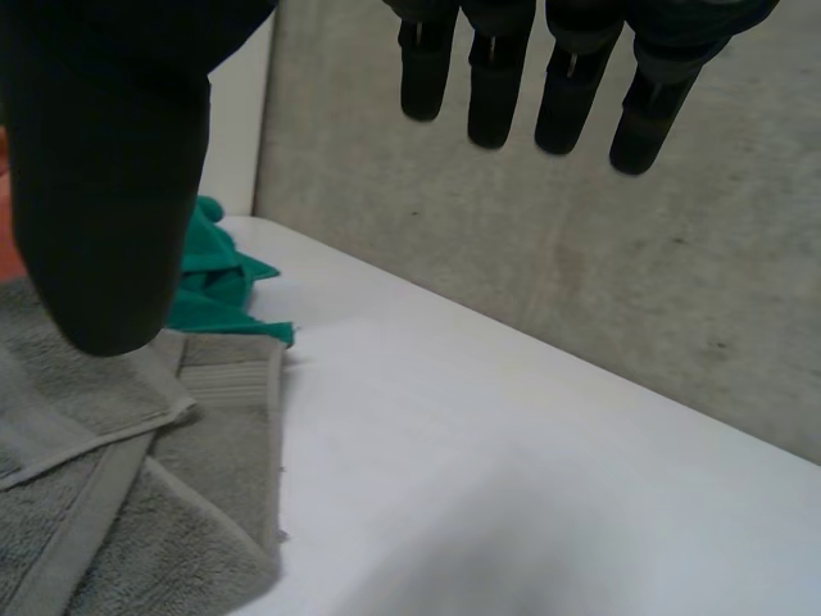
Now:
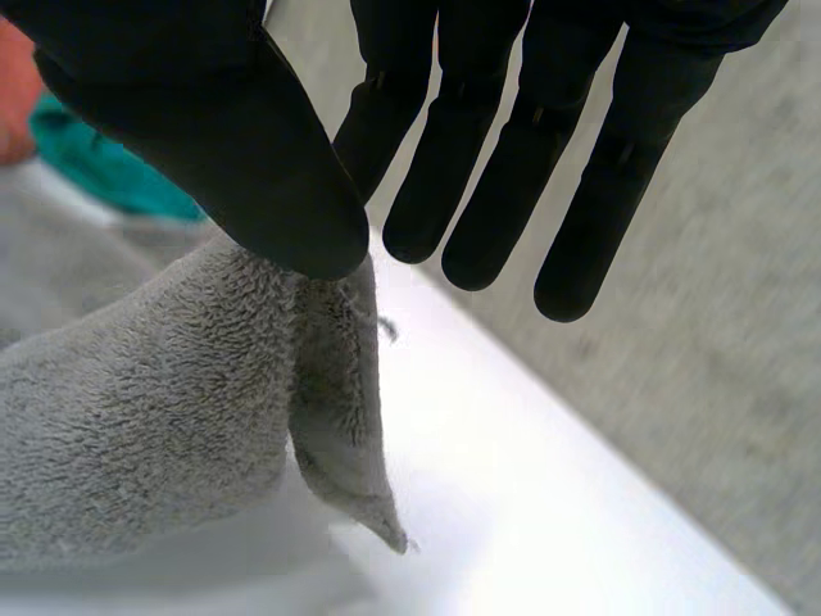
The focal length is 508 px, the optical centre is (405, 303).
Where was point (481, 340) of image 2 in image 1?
[593, 376]
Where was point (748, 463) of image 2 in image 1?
out of view
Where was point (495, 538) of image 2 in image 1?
out of view
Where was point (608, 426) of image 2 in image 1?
[785, 433]
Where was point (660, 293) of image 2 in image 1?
[790, 260]
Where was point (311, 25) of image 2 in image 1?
[306, 116]
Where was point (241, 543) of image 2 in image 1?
out of view
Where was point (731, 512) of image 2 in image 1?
out of view
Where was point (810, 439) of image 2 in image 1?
out of view
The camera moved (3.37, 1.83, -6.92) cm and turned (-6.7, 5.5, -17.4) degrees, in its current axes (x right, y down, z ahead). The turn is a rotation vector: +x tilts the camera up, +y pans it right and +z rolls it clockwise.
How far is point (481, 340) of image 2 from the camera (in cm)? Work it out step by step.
Same point in image 1: (593, 376)
Lens distortion: small
With the camera's turn undone = (593, 376) rotated by (6.7, -5.5, 17.4) degrees = (518, 359)
Disparity in x = 518 - 481 = 37 px
Pixels from centre = 518 - 405 = 113 px
Depth = (focal length × move right - pixels from centre × move ahead) / disparity = (508 × 3.37 - 113 × (-6.92)) / 37 = (1711.96 - (-781.96)) / 37 = 2493.92 / 37 = 67.4 cm
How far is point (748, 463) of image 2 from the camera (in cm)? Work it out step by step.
Same point in image 1: out of view, so can't triangulate
Depth by eye ≈ 54.7 cm
